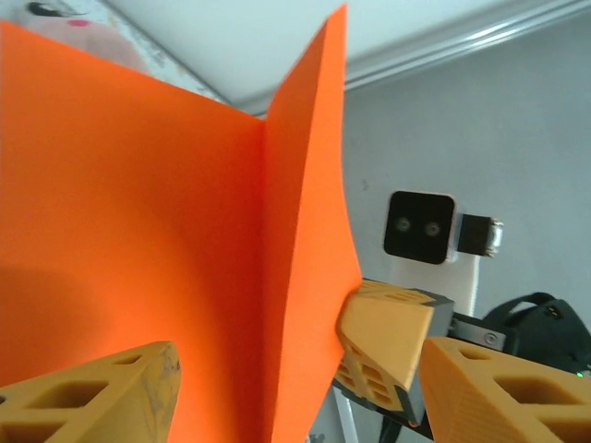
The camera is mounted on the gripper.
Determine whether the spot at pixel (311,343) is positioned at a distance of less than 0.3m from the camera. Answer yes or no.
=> yes
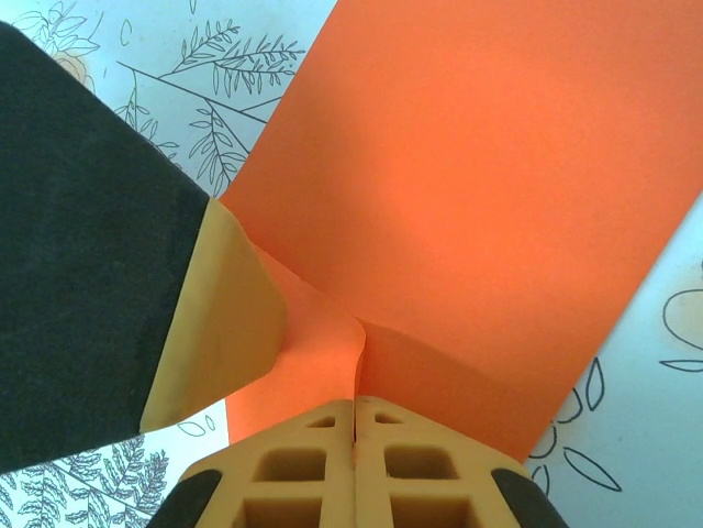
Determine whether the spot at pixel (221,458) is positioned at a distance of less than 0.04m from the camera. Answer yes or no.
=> no
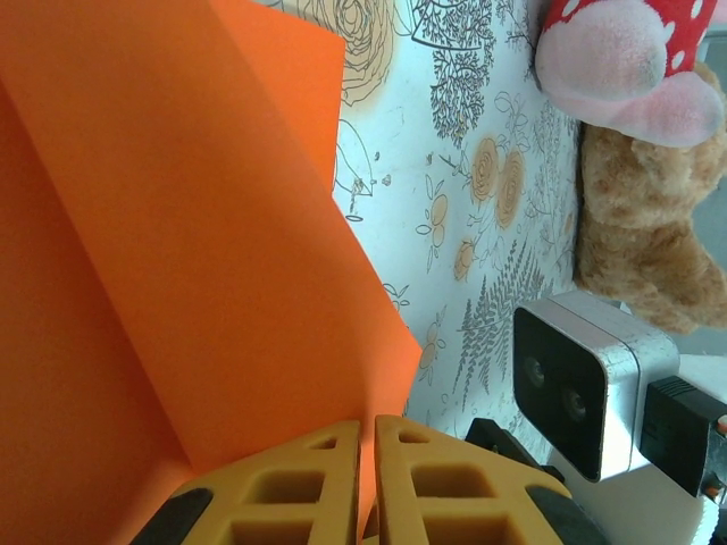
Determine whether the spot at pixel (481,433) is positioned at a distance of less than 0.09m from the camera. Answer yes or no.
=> no
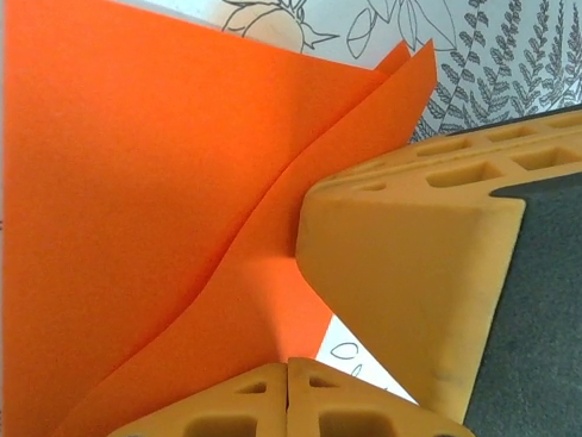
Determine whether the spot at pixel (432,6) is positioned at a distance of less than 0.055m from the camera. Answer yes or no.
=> no
